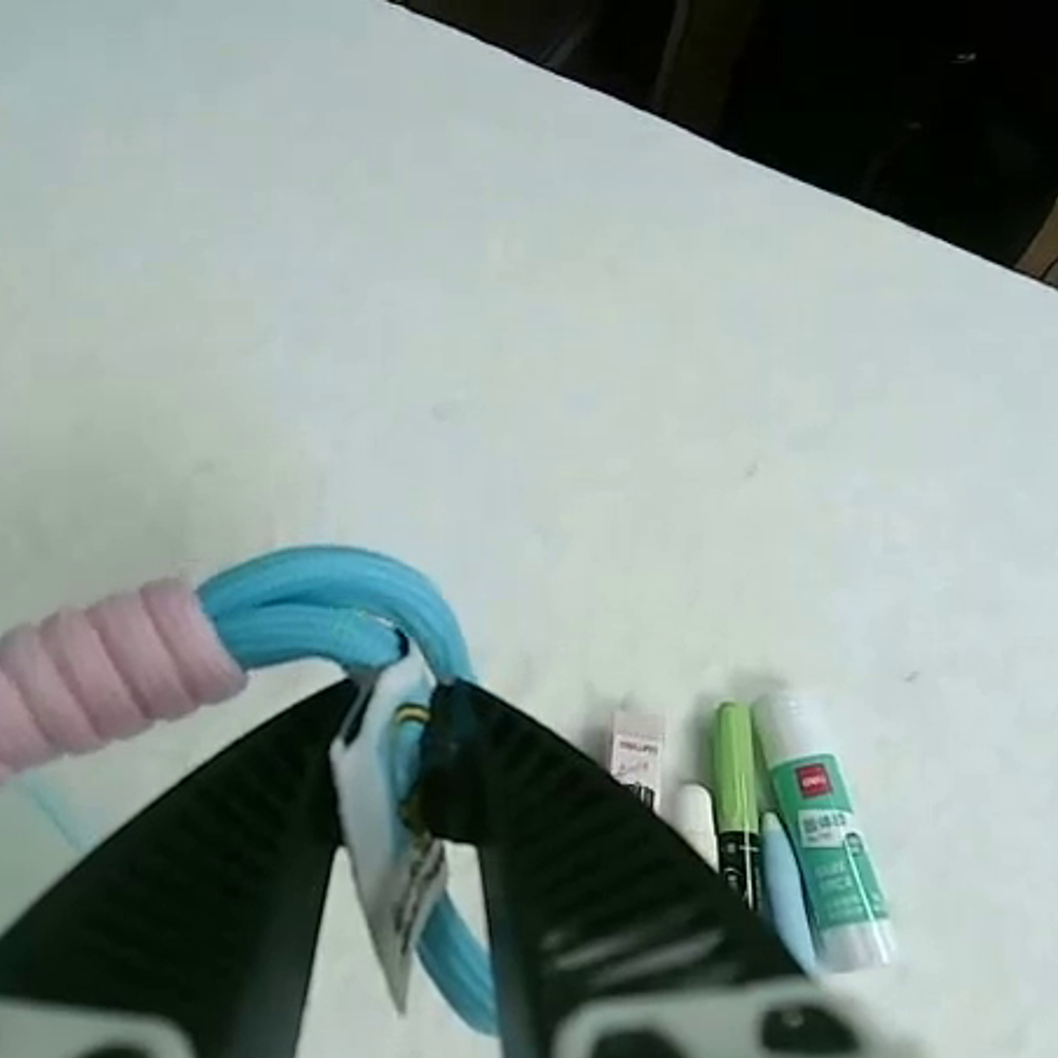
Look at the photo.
Prompt: Looking at the glue stick at x=850, y=914, how wide is it?
Response: ~2.0 cm

Prompt: how long is the glue stick at x=850, y=914
Response: ~8.2 cm

Prompt: What depth does the camera see the glue stick at x=850, y=914 at?
Response: ~30.2 cm

